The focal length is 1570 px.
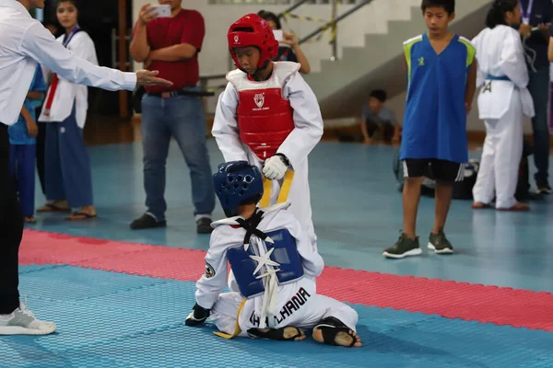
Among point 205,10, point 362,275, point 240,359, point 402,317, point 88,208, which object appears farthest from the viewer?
point 205,10

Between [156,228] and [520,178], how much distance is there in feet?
12.0

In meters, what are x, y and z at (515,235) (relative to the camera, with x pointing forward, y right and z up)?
(11.52, 1.76, -0.38)

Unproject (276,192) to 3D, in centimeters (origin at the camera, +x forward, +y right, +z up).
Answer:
(780, 0, -4)

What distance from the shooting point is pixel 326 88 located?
934 inches

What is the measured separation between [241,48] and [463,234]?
4600 millimetres

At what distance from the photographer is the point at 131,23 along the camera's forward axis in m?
28.7

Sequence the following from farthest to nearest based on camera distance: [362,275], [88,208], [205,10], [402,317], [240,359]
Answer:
[205,10] → [88,208] → [362,275] → [402,317] → [240,359]

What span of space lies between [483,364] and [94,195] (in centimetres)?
906

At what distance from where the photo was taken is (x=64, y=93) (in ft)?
41.2

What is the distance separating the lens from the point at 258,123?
789 centimetres

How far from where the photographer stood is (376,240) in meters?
11.4

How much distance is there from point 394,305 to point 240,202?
1.51 metres

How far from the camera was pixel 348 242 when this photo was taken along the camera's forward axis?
11330 mm

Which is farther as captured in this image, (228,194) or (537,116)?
(537,116)

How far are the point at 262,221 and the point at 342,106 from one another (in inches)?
696

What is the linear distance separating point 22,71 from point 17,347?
48.2 inches

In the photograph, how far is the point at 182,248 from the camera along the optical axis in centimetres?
1081

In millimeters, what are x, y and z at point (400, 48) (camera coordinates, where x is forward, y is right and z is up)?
(22192, 1753, 1922)

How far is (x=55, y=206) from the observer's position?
13.8 m

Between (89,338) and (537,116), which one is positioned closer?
(89,338)

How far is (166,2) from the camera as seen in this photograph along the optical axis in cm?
1192
